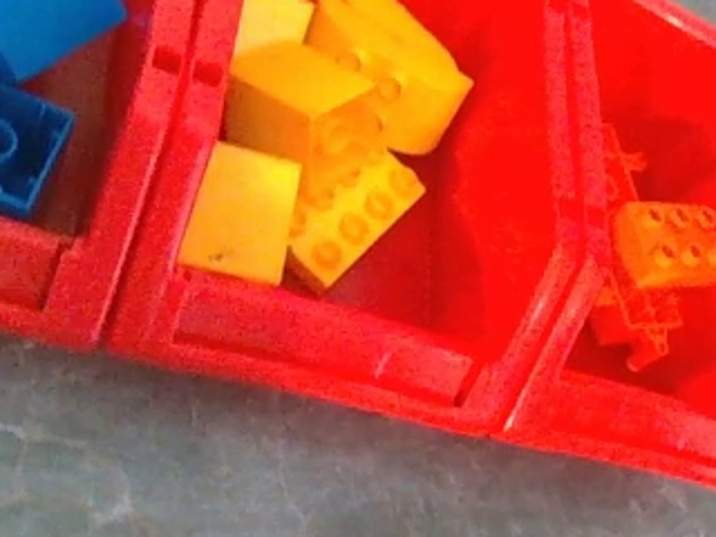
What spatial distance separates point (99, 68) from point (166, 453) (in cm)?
12.8

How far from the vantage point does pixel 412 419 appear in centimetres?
27.3

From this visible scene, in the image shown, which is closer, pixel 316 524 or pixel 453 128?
pixel 316 524

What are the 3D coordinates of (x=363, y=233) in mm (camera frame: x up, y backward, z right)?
(12, -308, 3)

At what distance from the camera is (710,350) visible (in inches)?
13.65

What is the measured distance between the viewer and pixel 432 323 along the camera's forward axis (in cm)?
31.6

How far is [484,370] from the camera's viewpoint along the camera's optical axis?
266 millimetres

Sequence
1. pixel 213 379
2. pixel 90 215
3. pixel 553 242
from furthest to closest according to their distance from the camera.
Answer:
pixel 213 379 → pixel 553 242 → pixel 90 215

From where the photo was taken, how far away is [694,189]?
1.258 ft

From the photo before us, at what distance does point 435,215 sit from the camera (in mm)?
339

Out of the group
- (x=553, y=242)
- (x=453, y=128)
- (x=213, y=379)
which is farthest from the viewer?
(x=453, y=128)

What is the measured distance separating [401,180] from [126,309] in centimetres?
12.6

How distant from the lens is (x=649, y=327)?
1.099 ft

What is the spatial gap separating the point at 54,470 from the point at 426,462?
0.383 feet

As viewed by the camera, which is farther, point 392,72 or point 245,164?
point 392,72

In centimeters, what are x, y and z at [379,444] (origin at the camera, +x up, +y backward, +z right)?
(-5.9, -29.3, 0.7)

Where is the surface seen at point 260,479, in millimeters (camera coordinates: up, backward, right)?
(-65, -271, -29)

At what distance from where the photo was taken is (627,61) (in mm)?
361

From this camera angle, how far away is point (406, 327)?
0.26 metres

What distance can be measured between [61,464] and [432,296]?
0.451ft

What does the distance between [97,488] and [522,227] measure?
147 millimetres

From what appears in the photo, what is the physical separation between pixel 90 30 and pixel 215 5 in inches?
1.46

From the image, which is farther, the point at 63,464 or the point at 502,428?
the point at 502,428
